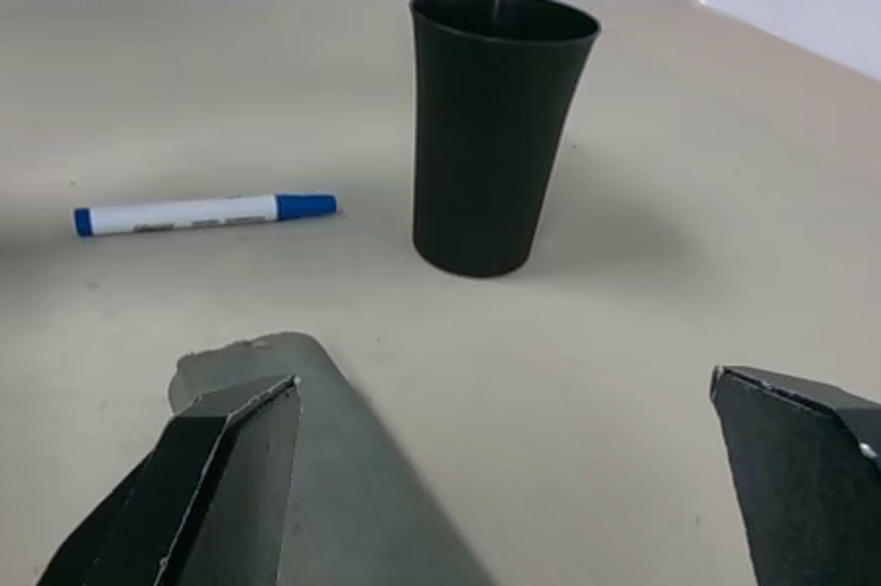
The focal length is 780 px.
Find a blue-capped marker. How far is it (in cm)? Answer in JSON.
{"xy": [227, 211], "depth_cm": 37.5}
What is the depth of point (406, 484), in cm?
23.1
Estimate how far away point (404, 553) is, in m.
0.209
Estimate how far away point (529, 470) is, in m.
0.270
